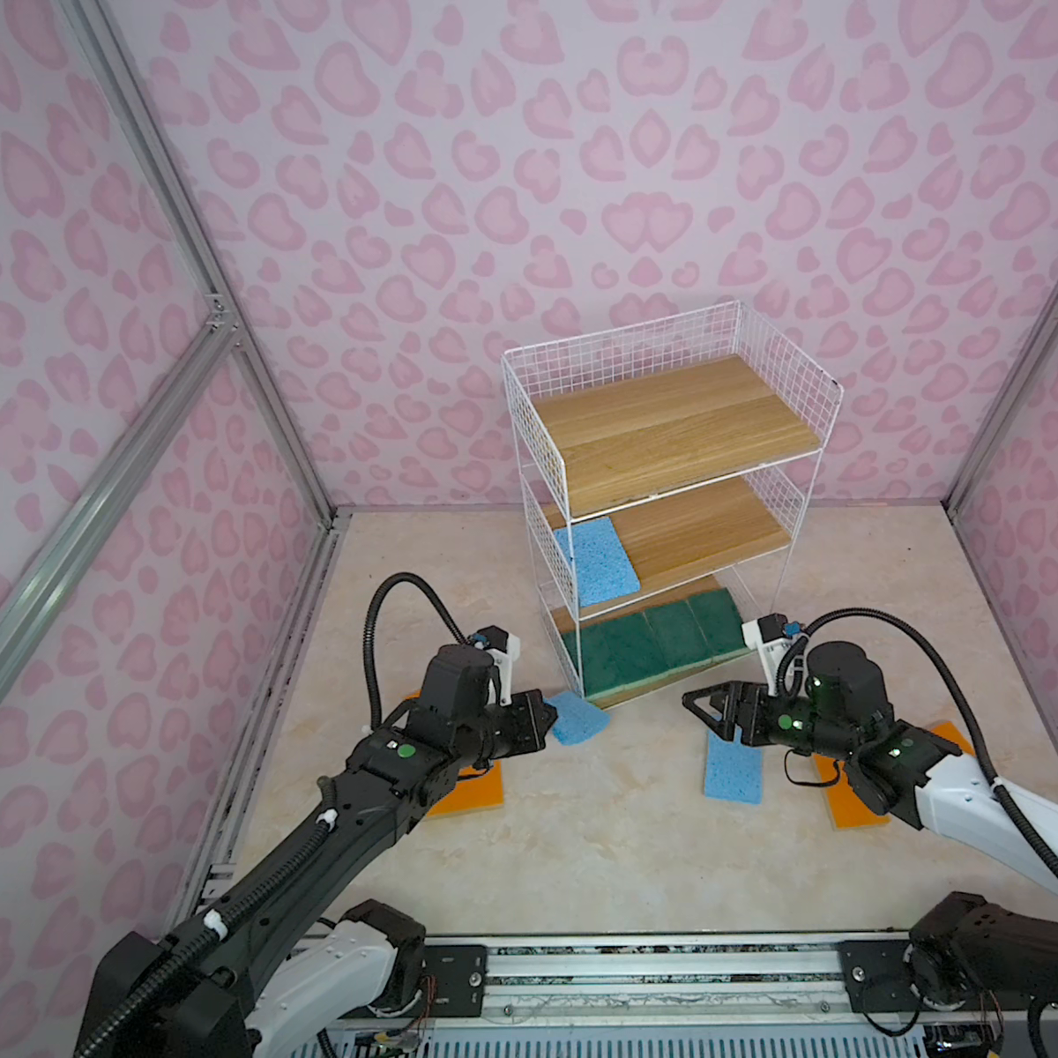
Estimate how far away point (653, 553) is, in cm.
83.2
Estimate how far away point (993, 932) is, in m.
0.609
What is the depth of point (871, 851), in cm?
84.6
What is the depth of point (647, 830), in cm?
86.3
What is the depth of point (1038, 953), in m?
0.553
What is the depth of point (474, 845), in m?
0.851
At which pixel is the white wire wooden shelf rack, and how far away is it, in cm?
(657, 459), 70.0 cm
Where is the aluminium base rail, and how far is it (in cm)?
(800, 979), 76.2 cm
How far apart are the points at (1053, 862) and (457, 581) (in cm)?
88.7
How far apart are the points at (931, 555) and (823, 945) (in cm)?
68.8
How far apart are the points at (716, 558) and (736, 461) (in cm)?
16.2
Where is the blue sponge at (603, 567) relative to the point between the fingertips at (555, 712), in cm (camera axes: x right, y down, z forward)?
6.1, -18.1, -1.8
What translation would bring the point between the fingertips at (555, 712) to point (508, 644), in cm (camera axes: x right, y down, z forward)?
-5.0, -9.1, -5.2
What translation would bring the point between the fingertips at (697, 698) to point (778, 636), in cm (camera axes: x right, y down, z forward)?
8.2, -8.4, -6.5
